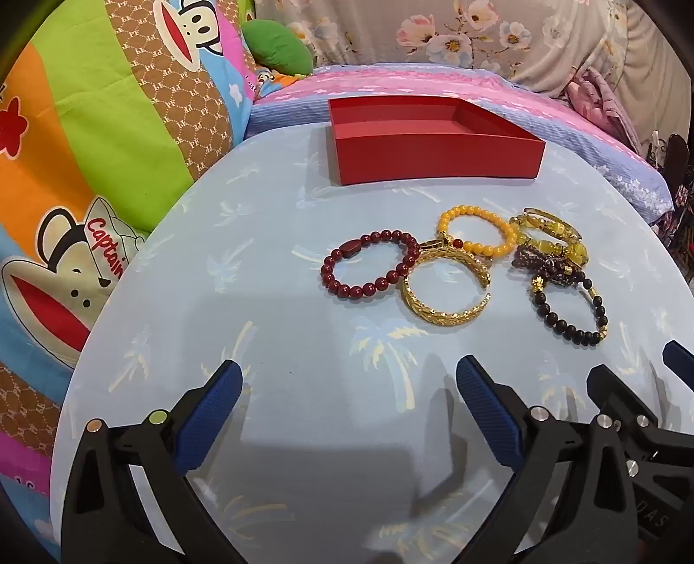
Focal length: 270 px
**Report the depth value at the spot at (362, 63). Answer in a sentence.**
From where the picture was taken, the spot at (362, 63) is about 91.9 centimetres away.

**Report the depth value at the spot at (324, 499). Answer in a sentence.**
From where the picture was taken, the spot at (324, 499) is about 8.7 centimetres away.

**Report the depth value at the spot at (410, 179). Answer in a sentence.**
From where the picture was taken, the spot at (410, 179) is about 24.4 centimetres away.

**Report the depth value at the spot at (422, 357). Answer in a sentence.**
From where the picture was taken, the spot at (422, 357) is about 12.9 centimetres away.

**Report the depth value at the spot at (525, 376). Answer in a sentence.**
From where the picture was taken, the spot at (525, 376) is about 11.3 centimetres away.

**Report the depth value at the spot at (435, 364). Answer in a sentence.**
From where the picture was taken, the spot at (435, 364) is about 12.6 centimetres away.

